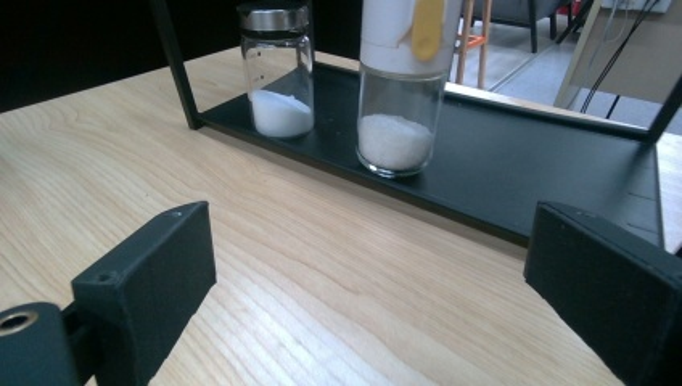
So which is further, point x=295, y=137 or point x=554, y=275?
point x=295, y=137
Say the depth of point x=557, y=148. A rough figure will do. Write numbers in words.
thirty centimetres
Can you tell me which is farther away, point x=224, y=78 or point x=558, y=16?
point x=558, y=16
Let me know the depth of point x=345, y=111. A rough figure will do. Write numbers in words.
thirty-six centimetres
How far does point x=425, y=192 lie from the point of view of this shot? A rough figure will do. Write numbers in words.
twenty-five centimetres
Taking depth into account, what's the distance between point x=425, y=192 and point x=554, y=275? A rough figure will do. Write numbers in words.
seventeen centimetres
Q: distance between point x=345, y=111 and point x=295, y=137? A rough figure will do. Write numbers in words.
seven centimetres
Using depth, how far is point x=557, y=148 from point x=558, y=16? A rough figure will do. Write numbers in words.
three hundred seventy-two centimetres
